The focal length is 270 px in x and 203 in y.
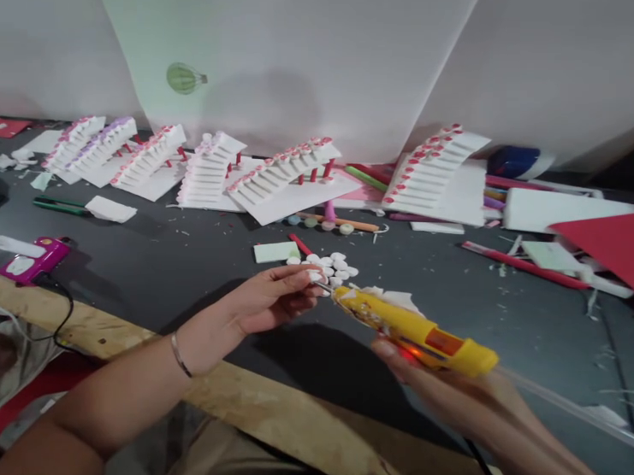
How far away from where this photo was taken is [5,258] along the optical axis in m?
0.312

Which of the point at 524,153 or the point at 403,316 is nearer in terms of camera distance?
the point at 403,316

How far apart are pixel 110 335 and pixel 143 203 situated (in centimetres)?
30.1

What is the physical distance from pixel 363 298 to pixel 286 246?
0.194m

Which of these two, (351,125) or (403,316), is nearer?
(403,316)

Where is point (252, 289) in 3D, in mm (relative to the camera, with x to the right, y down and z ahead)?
(-68, 75, 289)

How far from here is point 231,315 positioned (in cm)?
28.1

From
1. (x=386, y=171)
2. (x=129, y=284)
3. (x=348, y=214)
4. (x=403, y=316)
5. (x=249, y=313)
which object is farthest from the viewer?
(x=386, y=171)

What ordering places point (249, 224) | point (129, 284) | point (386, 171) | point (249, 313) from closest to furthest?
point (249, 313), point (129, 284), point (249, 224), point (386, 171)

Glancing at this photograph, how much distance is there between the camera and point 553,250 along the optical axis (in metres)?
0.491

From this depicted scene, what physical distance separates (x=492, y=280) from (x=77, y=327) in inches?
21.74

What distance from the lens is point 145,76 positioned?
41.4 centimetres

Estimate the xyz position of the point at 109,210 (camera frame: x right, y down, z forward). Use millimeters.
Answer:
(-346, -62, 373)

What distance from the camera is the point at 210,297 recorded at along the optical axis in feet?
1.141

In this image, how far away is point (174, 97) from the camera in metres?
0.442

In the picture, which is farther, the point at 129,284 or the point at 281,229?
the point at 281,229

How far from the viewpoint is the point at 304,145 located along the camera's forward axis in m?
0.461

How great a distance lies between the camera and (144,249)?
373 mm

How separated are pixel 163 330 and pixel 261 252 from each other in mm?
198

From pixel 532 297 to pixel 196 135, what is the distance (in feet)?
2.009

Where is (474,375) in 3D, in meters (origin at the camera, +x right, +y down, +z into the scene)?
(0.093, 0.118, 0.227)

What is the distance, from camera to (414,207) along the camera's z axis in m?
0.479

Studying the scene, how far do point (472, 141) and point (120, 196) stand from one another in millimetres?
587
